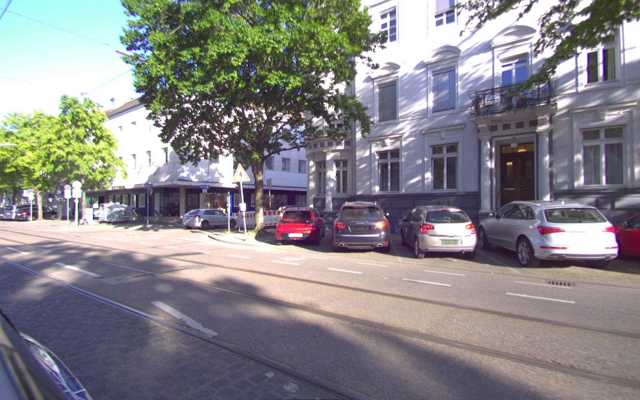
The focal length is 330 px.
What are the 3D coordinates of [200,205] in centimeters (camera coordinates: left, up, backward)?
(1099, -62, -3183)

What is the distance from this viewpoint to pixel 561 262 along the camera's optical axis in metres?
7.68

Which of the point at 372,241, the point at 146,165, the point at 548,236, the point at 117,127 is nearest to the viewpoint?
the point at 548,236

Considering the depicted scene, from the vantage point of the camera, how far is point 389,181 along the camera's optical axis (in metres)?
17.2

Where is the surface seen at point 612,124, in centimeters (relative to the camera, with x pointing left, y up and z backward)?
(-1065, 257, -1189)

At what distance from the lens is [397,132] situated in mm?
16857

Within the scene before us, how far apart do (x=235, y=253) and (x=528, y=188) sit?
13.2 metres

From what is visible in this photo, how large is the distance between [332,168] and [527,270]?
12459 mm

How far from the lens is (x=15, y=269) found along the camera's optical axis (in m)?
8.71

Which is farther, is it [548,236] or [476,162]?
[476,162]

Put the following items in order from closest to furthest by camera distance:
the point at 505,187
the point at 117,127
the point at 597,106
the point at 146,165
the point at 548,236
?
the point at 548,236, the point at 597,106, the point at 505,187, the point at 146,165, the point at 117,127

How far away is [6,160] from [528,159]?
4402 cm

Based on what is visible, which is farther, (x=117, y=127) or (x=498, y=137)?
(x=117, y=127)

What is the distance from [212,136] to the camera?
62.0 ft

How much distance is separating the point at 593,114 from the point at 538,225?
7196 millimetres

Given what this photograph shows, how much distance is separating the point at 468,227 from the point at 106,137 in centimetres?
3209

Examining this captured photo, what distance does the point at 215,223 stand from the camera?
76.7 ft

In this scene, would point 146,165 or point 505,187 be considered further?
point 146,165

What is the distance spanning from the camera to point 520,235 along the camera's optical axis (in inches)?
347

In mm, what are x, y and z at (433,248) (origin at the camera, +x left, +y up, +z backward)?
(-3314, -1361, -9332)

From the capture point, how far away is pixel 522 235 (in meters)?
8.68

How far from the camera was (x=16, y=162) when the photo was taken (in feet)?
114

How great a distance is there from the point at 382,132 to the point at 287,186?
21.0 meters
